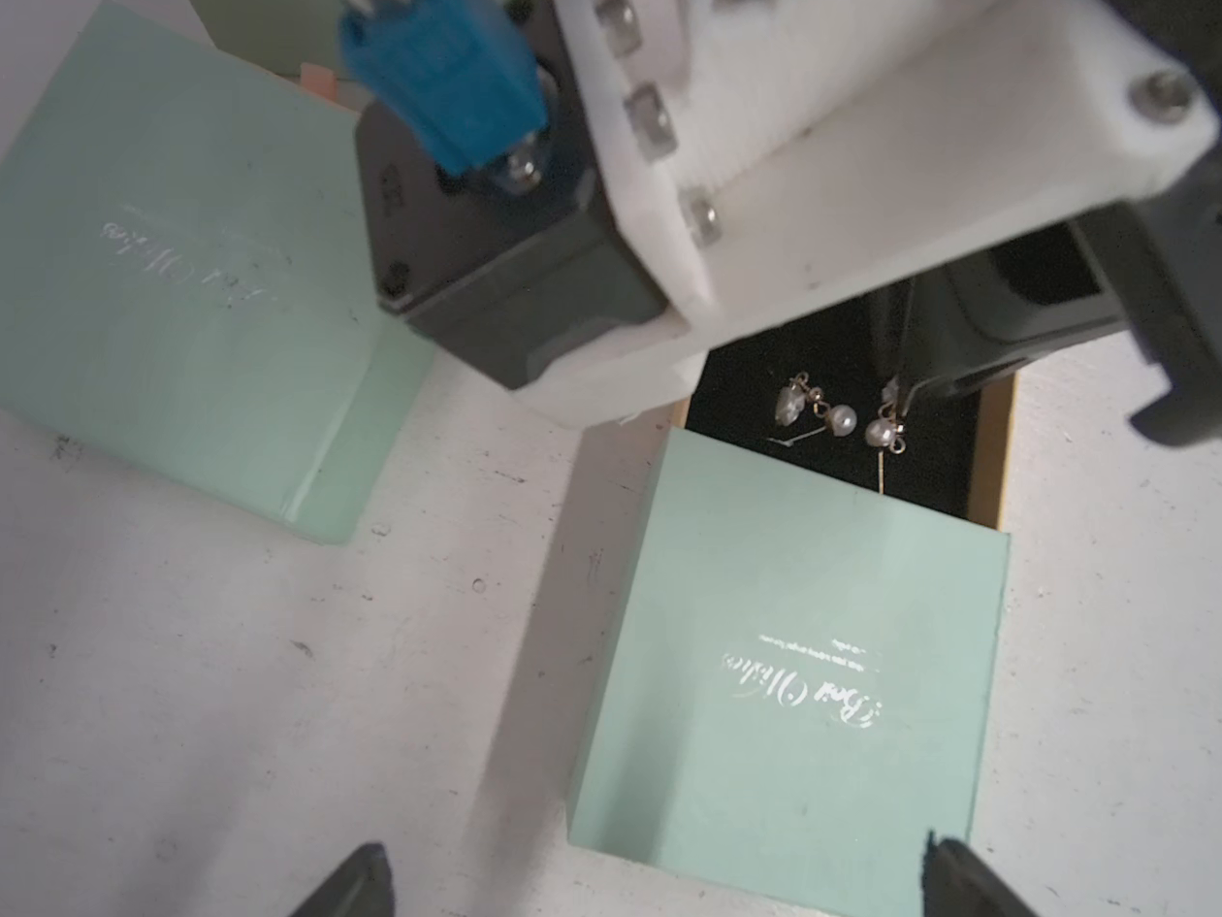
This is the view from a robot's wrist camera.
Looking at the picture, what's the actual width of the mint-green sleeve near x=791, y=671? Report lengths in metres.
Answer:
0.09 m
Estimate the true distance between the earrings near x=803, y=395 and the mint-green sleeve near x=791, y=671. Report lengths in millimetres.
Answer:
76 mm
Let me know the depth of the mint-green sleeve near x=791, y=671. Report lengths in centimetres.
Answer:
15 cm
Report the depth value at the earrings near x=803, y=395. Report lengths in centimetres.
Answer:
19 cm
